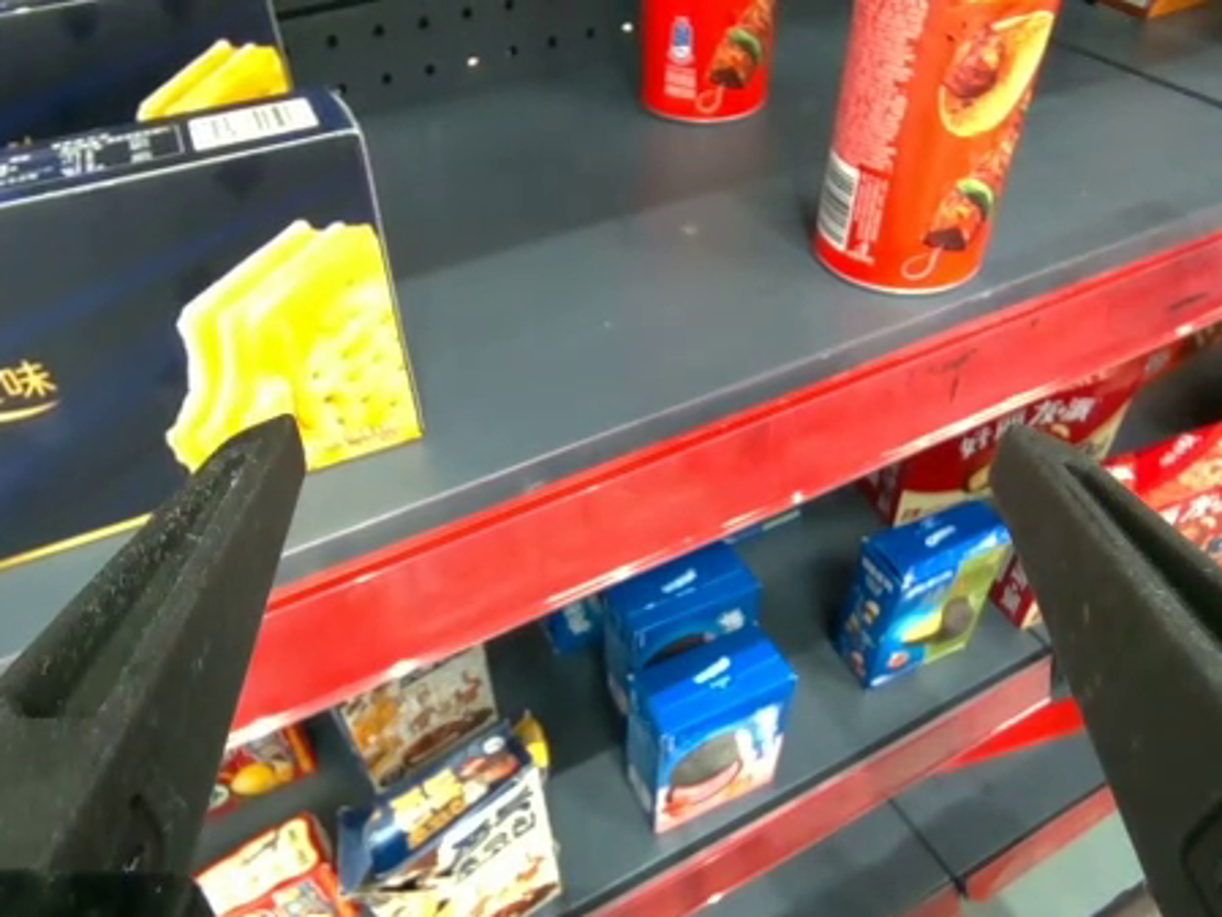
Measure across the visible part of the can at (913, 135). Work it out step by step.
Real size ≈ 6.2 cm
Endpoints: (835, 122), (1012, 153)
Size in the image = √((1012 − 835)² + (153 − 122)²) = 180 px
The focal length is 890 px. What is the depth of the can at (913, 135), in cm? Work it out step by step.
Distance = focal length × real size / size in the image = 890 × 6.2 / 180 = 30.7 cm
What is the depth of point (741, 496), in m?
0.314
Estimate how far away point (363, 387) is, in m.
0.262
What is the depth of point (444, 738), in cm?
61.3
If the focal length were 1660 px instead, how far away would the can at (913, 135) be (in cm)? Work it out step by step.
Distance = focal length × real size / size in the image = 1660 × 6.2 / 180 = 57.2 cm
